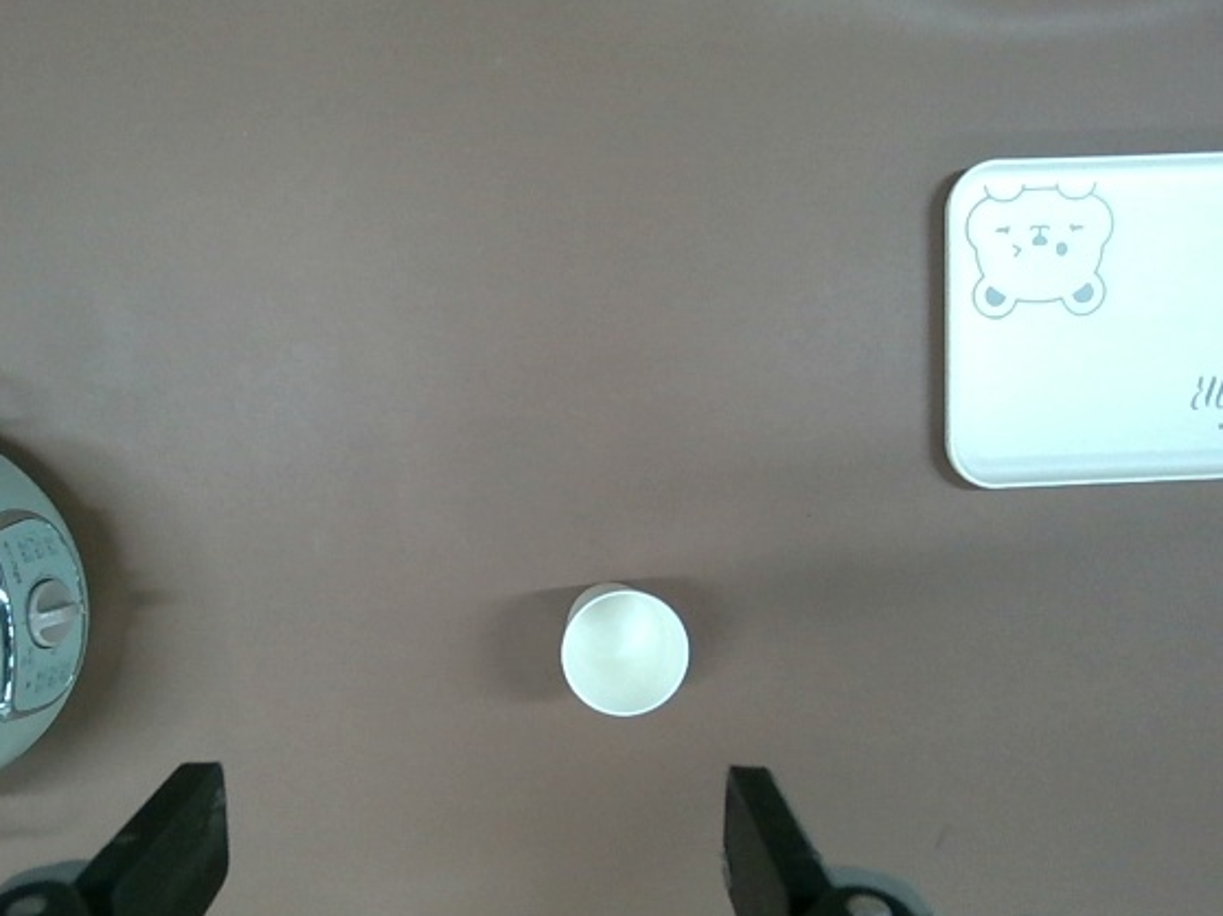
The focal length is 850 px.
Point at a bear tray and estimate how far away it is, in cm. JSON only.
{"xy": [1070, 373], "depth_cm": 58.6}
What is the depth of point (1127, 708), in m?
0.608
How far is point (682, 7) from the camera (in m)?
0.564
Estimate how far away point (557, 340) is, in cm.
57.9
